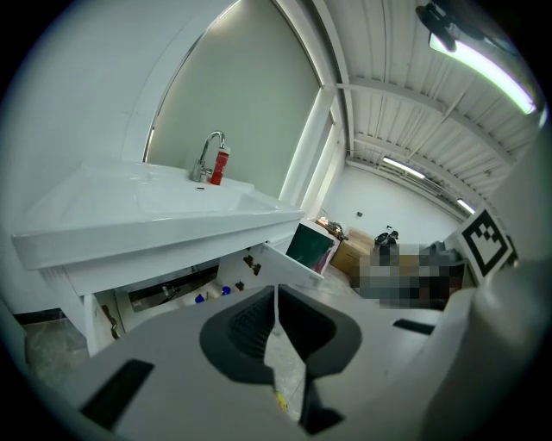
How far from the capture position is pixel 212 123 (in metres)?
0.66

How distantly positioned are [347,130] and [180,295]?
426.1cm

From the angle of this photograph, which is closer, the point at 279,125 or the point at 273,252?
the point at 273,252

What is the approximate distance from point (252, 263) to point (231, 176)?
0.73 meters

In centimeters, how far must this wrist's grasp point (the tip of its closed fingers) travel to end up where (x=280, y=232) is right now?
52.4

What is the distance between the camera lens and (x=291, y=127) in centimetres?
132.5

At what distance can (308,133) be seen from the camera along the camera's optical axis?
159.6cm

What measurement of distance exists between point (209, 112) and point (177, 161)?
1.162 feet

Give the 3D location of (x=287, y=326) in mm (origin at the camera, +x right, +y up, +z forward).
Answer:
(10, -88, 89)

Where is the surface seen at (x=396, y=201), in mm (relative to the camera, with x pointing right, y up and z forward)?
(3951, 604, 3347)

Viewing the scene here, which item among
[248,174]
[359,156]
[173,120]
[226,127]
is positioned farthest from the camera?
[359,156]

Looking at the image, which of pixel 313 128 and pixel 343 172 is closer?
pixel 313 128

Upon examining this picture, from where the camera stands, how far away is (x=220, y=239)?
308 mm

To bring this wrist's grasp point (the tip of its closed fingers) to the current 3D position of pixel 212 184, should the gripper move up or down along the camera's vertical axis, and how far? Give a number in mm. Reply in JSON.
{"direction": "up", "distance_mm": 243}

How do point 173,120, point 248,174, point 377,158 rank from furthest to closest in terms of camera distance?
point 377,158, point 248,174, point 173,120

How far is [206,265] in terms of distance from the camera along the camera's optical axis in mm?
939

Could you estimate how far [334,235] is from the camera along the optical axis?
218.5 cm

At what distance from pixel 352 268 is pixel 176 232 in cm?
231.3

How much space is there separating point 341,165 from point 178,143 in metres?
4.28

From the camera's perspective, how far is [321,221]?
250.6 cm

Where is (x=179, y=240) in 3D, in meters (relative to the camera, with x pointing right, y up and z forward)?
(-0.165, -0.035, 0.193)

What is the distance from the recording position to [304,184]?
7.634ft

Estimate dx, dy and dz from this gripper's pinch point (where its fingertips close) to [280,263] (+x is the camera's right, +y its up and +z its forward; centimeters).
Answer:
(1.2, -12.0, 40.0)

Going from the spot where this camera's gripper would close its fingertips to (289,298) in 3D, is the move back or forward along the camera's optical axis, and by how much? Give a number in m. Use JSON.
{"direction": "back", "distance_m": 0.021}

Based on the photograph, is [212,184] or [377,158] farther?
[377,158]

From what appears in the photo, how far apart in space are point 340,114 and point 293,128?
4.942 feet

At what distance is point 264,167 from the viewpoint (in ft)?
4.18
